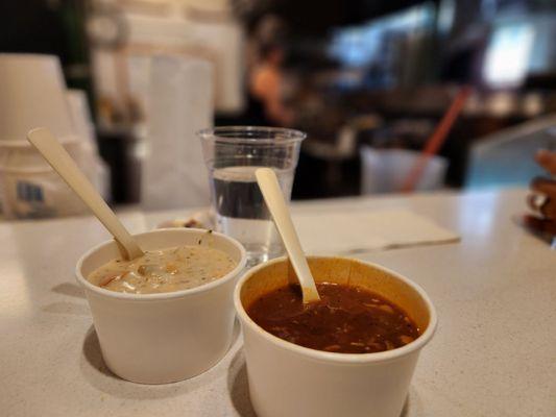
### Which item takes up more length in the real world, the cup of water at (242, 181) or the rim of soup cup at (338, 356)? Return JSON.
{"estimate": "cup of water"}

### Verify: width of the white disposable cup at (164, 316) > 0.05 m? Return JSON.
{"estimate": true}

### Please give distance of the cup of water at (242, 181) from the rim of soup cup at (338, 356). Measure in metres. Return JSON.
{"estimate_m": 0.221}

### Tell me the distance from the camera to the white disposable cup at (164, 316). Measure in metres. Return JSON.
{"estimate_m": 0.287}

